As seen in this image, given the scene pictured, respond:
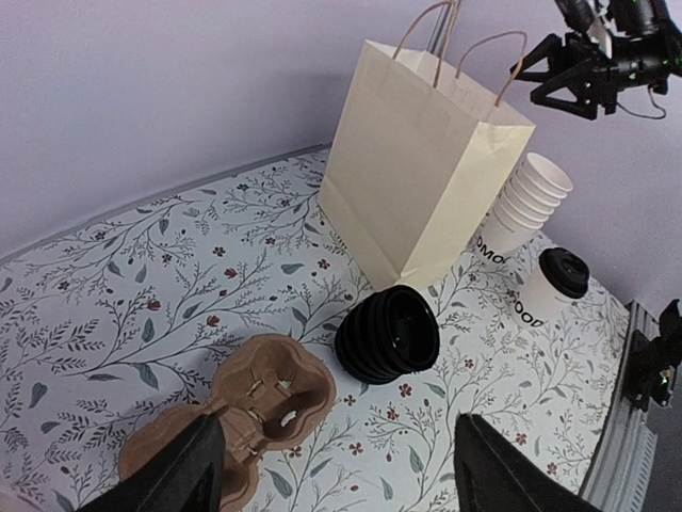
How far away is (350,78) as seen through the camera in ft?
2.204

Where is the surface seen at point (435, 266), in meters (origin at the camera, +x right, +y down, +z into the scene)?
(0.129, 0.020, 0.472)

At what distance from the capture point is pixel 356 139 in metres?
0.452

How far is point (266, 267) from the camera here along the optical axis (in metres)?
0.468

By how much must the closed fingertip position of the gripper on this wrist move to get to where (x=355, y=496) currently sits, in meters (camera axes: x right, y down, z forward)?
(0.016, 0.184, 0.201)

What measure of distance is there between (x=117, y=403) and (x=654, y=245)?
38.03 inches

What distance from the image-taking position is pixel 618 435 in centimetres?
39.2

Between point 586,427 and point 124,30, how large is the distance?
805 mm

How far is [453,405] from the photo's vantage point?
1.277 ft

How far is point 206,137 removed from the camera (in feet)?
1.744

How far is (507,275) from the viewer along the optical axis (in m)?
0.582

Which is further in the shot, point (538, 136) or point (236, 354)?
point (538, 136)

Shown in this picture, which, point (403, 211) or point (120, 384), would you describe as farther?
point (403, 211)

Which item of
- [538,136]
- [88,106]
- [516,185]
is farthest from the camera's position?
[538,136]

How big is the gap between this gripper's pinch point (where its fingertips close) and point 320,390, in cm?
25.1

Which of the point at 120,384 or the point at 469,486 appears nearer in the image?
the point at 469,486

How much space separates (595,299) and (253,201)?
68.2cm

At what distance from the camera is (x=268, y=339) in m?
0.347

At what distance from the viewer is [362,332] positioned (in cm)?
34.0

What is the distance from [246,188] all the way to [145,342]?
0.304 m

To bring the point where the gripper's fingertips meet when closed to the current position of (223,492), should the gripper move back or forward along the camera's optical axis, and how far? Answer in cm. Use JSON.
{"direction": "forward", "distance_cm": 15.1}

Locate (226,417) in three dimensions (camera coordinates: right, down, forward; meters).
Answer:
(-0.096, 0.144, 0.281)

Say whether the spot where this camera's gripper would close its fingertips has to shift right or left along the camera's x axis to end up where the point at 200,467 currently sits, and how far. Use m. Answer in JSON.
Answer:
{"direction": "left", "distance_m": 0.035}

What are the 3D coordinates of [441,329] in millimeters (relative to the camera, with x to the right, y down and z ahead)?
(139, 105, 468)

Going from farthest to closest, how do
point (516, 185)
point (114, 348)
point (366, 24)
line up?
point (366, 24) > point (516, 185) > point (114, 348)

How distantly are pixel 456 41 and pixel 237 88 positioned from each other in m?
0.557

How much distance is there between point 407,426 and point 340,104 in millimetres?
605
